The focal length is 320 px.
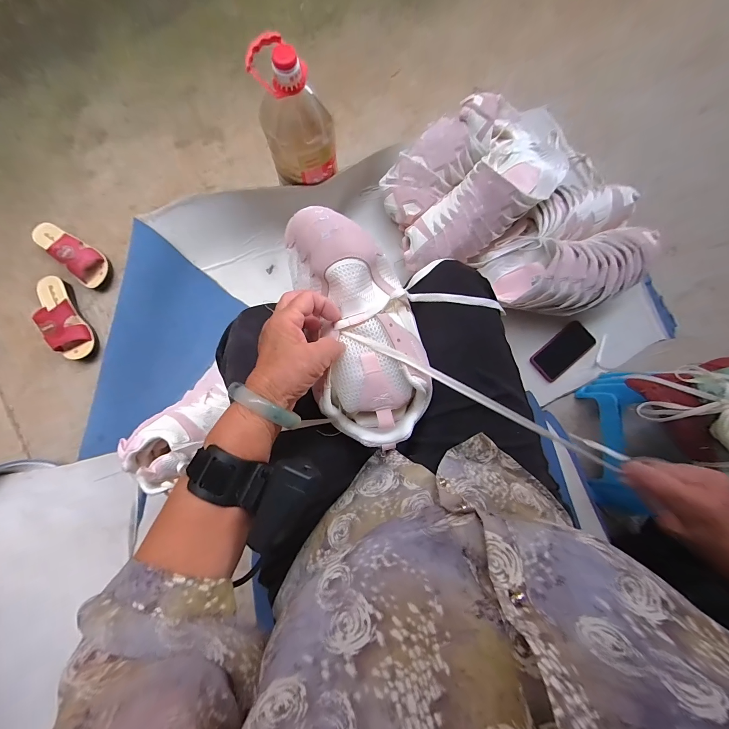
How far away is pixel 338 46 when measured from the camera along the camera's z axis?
1026 mm

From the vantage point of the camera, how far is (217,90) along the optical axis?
0.91 m

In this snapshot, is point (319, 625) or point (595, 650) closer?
point (595, 650)

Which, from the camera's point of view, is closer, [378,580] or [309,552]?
[378,580]

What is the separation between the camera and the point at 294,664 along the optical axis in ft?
0.56

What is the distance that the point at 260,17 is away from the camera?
3.180 feet

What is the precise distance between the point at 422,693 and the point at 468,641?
0.111 ft

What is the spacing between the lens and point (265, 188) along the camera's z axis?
31.32 inches

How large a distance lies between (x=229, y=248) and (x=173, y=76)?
1.819ft

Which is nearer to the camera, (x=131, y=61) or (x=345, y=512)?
(x=345, y=512)

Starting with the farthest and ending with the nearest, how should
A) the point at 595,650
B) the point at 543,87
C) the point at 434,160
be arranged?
the point at 543,87 > the point at 434,160 > the point at 595,650

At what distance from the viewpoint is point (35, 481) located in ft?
2.33

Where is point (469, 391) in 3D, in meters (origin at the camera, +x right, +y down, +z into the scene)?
(0.105, 0.027, 0.317)

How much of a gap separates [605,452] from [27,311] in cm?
130.3

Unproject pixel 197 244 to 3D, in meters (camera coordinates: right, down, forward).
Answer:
(-0.430, -0.310, 0.816)

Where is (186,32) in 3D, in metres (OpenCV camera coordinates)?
(-0.525, -0.977, 0.932)

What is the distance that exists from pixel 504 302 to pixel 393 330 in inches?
21.46

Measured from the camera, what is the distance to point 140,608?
20.0 centimetres

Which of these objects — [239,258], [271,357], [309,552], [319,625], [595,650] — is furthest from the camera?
[239,258]

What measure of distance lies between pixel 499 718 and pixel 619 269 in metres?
0.87

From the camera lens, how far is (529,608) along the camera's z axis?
181mm

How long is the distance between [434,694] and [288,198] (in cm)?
90.7

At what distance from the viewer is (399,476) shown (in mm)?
324
